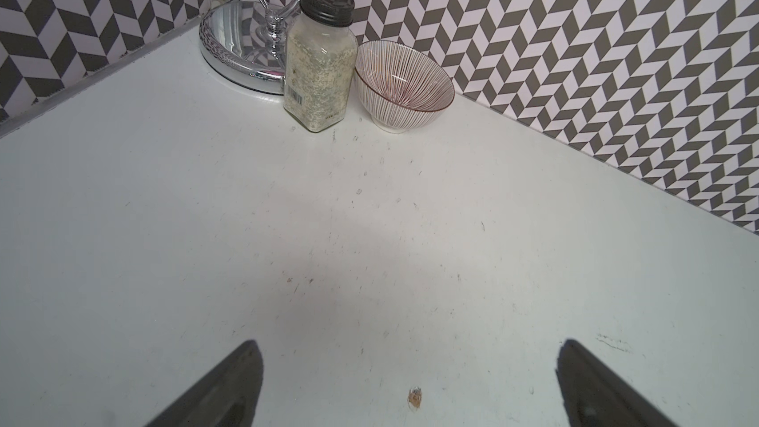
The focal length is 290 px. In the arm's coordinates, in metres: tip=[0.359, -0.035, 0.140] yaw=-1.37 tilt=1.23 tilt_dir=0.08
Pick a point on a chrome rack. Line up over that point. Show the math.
Chrome rack: at (230, 50)
Where the gripper would land: (336, 419)
Error right in the image: about -0.158 m
Error up in the image: about 0.285 m
Image right, in the arm's axes = (cos(yaw), sin(yaw)) = (cos(-1.37), sin(-1.37)) = (0.199, -0.980)
Image up, in the arm's axes = (-sin(yaw), cos(yaw)) = (0.980, 0.199)
Move = error right * image right + error up * image up = -0.158 * (0.199, -0.980) + 0.285 * (0.980, 0.199) = (0.248, 0.212) m
Goal = tip + move = (0.359, -0.035) + (0.248, 0.212) = (0.607, 0.177) m
Length of the move = sqrt(0.248^2 + 0.212^2) = 0.326 m
Lined up to begin with (within 0.02 m)? 0.326 >= 0.02, so no
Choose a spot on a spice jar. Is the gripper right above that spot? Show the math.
Spice jar: at (320, 64)
Where the gripper would land: (336, 419)
Error right in the image: about -0.059 m
Error up in the image: about 0.216 m
Image right, in the arm's axes = (cos(yaw), sin(yaw)) = (cos(-1.37), sin(-1.37)) = (0.199, -0.980)
Image up, in the arm's axes = (-sin(yaw), cos(yaw)) = (0.980, 0.199)
Move = error right * image right + error up * image up = -0.059 * (0.199, -0.980) + 0.216 * (0.980, 0.199) = (0.200, 0.101) m
Goal = tip + move = (0.359, -0.035) + (0.200, 0.101) = (0.559, 0.066) m
Length of the move = sqrt(0.200^2 + 0.101^2) = 0.224 m
Lined up (within 0.02 m)? 0.224 >= 0.02, so no
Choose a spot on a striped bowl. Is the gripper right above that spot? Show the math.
Striped bowl: at (403, 88)
Where the gripper would land: (336, 419)
Error right in the image: about 0.033 m
Error up in the image: about 0.307 m
Image right, in the arm's axes = (cos(yaw), sin(yaw)) = (cos(-1.37), sin(-1.37)) = (0.199, -0.980)
Image up, in the arm's axes = (-sin(yaw), cos(yaw)) = (0.980, 0.199)
Move = error right * image right + error up * image up = 0.033 * (0.199, -0.980) + 0.307 * (0.980, 0.199) = (0.307, 0.029) m
Goal = tip + move = (0.359, -0.035) + (0.307, 0.029) = (0.666, -0.006) m
Length of the move = sqrt(0.307^2 + 0.029^2) = 0.308 m
Lined up (within 0.02 m)? 0.308 >= 0.02, so no
